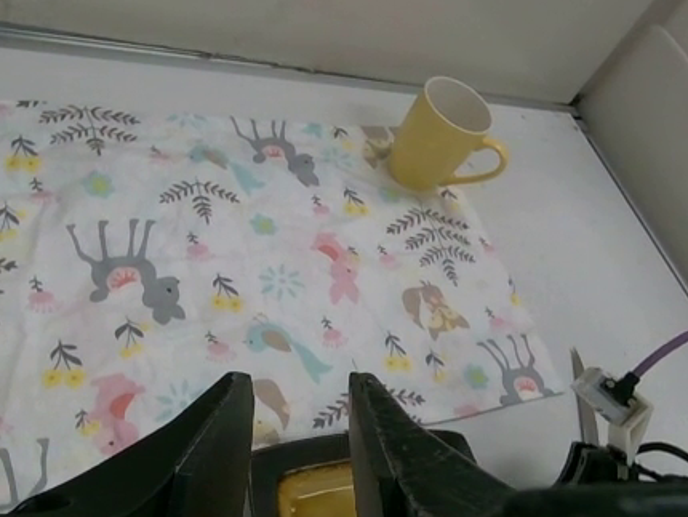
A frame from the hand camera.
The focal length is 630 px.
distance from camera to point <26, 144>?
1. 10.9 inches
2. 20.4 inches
2. 20.4 inches
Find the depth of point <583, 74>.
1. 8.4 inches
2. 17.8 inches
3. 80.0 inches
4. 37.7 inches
4. 37.7 inches
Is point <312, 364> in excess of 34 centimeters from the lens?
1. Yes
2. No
1. Yes
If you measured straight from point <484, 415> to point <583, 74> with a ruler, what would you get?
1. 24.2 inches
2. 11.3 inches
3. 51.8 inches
1. 24.2 inches
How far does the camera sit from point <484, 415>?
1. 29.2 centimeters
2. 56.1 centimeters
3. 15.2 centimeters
2. 56.1 centimeters
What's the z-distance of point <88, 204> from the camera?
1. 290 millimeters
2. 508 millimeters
2. 508 millimeters
